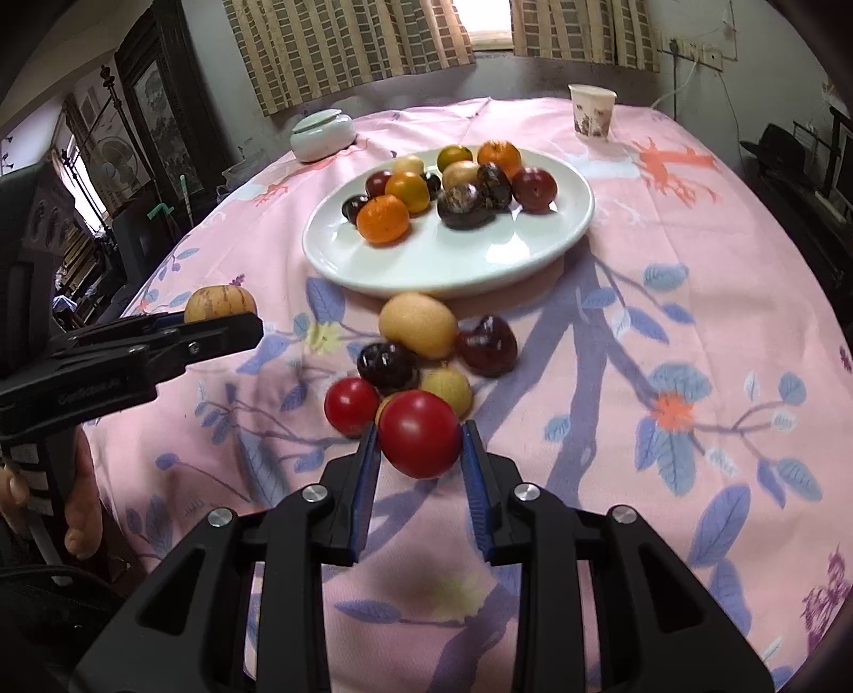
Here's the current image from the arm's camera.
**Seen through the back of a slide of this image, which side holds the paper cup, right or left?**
left

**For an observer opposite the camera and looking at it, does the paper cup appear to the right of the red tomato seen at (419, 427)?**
no

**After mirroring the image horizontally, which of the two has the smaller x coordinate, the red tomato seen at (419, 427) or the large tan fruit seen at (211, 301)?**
the red tomato

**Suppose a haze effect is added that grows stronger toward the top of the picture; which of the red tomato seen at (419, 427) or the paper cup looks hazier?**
the paper cup

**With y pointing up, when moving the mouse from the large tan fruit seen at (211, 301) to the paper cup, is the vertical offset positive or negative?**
positive

